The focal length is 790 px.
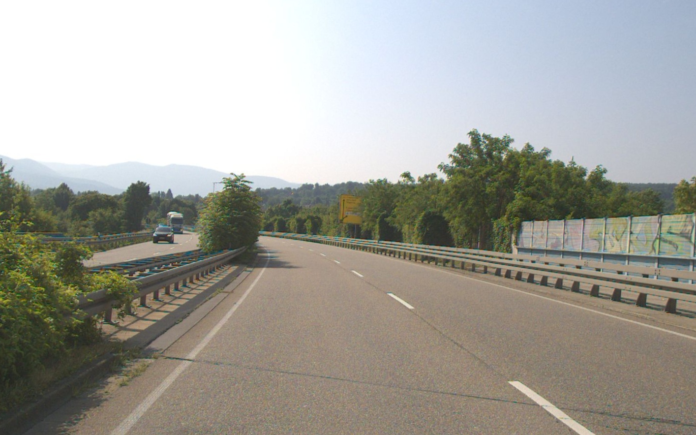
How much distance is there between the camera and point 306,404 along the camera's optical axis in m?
7.12

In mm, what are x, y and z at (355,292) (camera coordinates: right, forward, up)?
(188, 20078, -1805)

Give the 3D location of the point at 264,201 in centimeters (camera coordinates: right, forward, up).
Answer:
(-395, 3757, 73)

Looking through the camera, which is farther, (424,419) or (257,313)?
(257,313)

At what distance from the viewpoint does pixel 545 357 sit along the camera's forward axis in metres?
9.85

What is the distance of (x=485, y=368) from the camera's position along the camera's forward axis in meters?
9.07

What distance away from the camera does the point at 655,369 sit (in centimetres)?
917

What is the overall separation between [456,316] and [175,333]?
5.37m

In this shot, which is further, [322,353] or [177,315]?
[177,315]

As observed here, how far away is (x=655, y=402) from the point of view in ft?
24.1

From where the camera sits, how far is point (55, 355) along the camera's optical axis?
8534 millimetres

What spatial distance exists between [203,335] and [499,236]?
29.3 metres

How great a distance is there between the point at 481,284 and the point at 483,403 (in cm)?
1643

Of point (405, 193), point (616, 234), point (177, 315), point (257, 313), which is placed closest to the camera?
point (177, 315)

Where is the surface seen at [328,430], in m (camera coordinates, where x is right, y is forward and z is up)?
(-0.15, 6.14, -1.57)

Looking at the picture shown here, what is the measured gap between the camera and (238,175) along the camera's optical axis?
38023mm

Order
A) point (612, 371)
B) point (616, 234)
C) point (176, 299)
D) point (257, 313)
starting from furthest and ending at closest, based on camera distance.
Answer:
point (616, 234)
point (176, 299)
point (257, 313)
point (612, 371)

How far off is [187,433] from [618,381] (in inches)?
183

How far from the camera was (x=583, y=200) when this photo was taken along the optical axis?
36.5 meters

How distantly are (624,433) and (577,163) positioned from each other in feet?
103

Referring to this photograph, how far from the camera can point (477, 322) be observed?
44.9ft

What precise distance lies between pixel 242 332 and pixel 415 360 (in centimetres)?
345
